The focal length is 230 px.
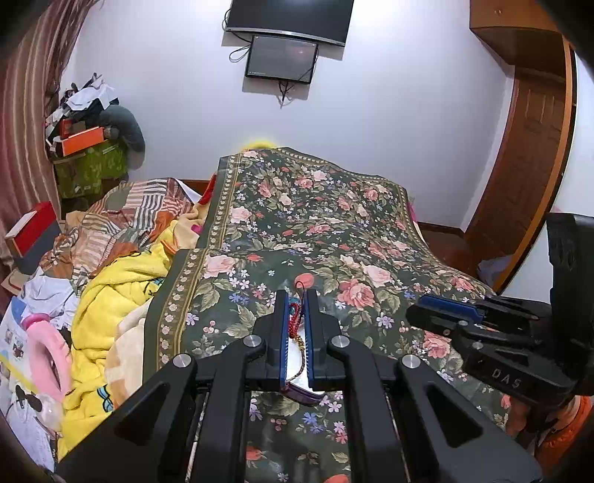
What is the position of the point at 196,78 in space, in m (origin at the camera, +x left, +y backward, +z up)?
(0.630, -1.055, 0.996)

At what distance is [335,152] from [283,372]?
156.8cm

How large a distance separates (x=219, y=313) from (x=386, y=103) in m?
1.607

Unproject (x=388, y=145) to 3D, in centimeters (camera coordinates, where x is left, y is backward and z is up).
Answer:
(-65.5, -146.7, 68.4)

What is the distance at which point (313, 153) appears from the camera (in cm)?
146.6

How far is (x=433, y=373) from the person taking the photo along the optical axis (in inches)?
2.19

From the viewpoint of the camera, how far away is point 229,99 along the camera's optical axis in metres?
1.180

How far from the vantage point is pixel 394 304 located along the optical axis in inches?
12.04

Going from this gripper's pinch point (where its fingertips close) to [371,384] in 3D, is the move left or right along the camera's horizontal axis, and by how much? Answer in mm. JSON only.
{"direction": "right", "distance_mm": 22}

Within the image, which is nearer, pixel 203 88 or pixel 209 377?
pixel 209 377

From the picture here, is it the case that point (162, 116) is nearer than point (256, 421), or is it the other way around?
point (256, 421)

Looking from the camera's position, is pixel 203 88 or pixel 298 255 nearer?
pixel 298 255

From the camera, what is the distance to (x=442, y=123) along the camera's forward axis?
1.366 metres

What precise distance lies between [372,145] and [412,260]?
3.762ft

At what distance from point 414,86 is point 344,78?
0.545m

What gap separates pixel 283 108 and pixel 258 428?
148.9 cm

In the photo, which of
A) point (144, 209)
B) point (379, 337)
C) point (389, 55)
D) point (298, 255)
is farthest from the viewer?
point (389, 55)

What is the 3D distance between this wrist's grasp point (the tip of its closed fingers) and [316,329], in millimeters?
47

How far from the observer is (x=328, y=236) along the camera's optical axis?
0.483m

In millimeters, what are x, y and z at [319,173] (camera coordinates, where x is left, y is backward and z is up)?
(-77, -797, 236)

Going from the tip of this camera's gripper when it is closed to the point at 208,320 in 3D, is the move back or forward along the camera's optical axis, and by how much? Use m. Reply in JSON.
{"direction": "forward", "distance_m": 0.116}

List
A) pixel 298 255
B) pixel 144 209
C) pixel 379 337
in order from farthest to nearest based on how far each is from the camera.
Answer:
pixel 144 209, pixel 298 255, pixel 379 337

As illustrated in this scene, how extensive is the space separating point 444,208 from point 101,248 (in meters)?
2.438

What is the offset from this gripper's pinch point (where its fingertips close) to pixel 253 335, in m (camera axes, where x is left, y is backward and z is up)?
(0.017, 0.049, -0.002)

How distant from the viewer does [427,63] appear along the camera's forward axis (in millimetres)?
1082

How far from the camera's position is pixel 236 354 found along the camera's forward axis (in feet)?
0.232

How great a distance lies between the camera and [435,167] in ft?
5.233
